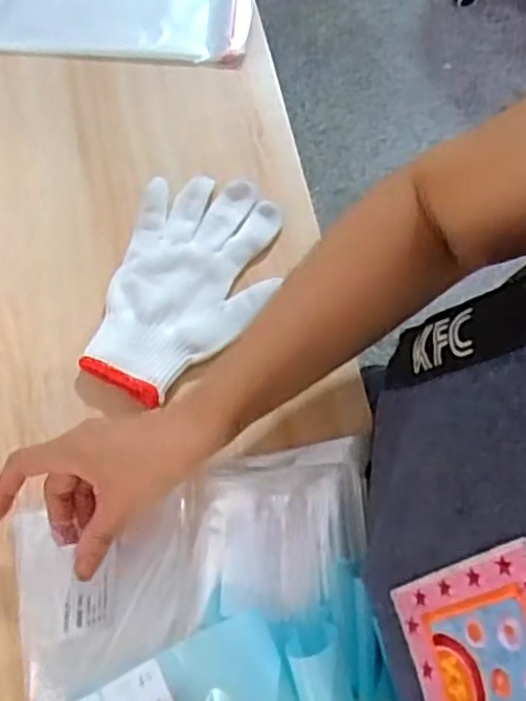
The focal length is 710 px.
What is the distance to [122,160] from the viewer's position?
1.942ft

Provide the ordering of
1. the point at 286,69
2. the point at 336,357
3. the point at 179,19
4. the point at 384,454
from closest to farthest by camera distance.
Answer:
the point at 384,454
the point at 336,357
the point at 179,19
the point at 286,69

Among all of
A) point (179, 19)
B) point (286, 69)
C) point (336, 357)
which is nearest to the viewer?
point (336, 357)

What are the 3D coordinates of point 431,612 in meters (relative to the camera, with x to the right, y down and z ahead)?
(0.066, 0.103, 0.296)

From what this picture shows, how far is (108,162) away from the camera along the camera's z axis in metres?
0.594

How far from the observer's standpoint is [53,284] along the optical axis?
0.552 meters

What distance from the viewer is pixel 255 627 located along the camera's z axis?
0.408 m

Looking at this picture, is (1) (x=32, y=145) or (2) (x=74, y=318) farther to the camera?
(1) (x=32, y=145)

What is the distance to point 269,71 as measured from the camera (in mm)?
621

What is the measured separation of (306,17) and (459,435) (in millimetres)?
1610

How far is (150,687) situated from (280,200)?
1.189 feet

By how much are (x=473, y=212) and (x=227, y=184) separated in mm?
243

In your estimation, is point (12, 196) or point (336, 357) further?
point (12, 196)

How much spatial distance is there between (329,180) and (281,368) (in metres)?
1.207

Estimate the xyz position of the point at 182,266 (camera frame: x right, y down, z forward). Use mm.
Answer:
(-64, -67, 549)

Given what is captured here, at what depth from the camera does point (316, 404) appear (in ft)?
1.742

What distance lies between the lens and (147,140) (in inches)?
23.47

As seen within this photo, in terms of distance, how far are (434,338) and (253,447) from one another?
0.229 meters

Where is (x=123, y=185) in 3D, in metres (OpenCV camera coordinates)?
(-0.118, -0.139, 0.581)

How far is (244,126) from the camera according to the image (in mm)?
603

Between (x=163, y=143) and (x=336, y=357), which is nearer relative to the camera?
(x=336, y=357)

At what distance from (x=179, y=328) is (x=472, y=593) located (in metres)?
0.312

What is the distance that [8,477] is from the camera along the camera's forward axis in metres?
0.434
